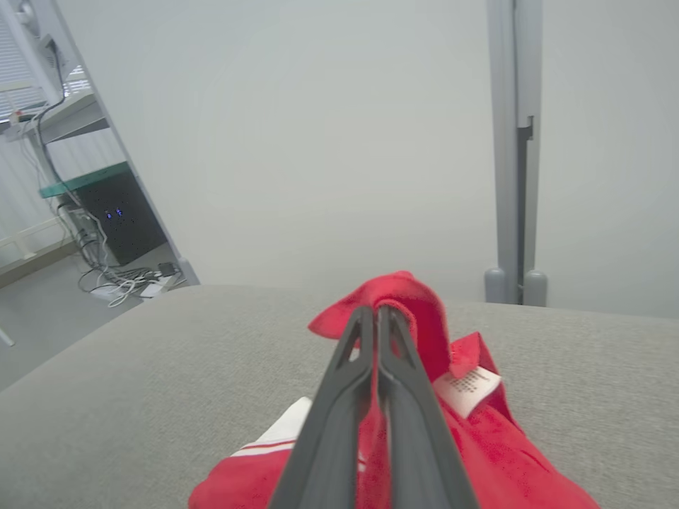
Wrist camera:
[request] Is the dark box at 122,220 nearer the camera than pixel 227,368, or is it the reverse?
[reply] Pixel 227,368
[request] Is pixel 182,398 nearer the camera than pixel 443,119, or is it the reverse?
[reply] Pixel 182,398
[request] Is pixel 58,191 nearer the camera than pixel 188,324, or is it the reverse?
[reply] Pixel 188,324
